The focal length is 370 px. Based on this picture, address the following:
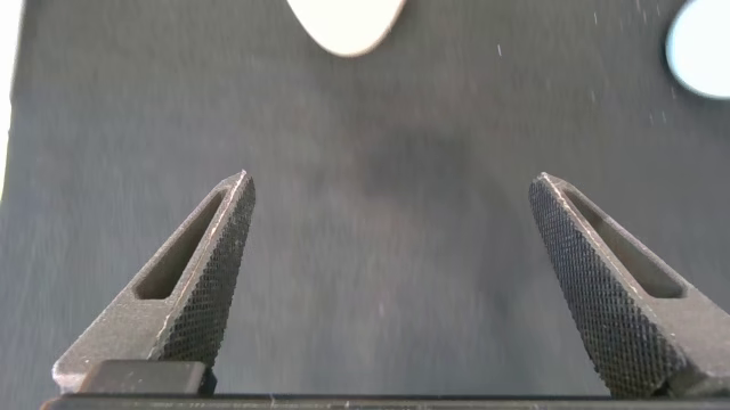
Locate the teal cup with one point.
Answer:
(697, 46)

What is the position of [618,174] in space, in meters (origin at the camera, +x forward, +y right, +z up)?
(0.229, 0.163, 0.018)

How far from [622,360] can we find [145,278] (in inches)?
4.30

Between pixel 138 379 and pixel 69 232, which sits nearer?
pixel 138 379

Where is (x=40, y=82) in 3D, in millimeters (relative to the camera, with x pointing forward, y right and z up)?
(235, -204, 78)

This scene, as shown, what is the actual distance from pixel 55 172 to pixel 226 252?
0.20 meters

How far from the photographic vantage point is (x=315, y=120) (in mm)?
232

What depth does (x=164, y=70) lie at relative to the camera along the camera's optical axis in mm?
235

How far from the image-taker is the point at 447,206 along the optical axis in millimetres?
227

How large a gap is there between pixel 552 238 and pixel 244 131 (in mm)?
186

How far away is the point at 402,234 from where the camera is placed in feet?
0.74

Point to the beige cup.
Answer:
(346, 23)

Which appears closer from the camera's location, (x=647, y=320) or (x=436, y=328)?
(x=647, y=320)

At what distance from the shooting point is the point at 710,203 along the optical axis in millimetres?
227

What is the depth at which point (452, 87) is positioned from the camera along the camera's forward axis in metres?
0.23

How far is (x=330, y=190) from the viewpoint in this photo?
0.749 feet

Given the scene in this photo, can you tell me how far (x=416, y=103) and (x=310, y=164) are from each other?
7.7 centimetres

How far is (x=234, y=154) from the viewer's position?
9.06 inches
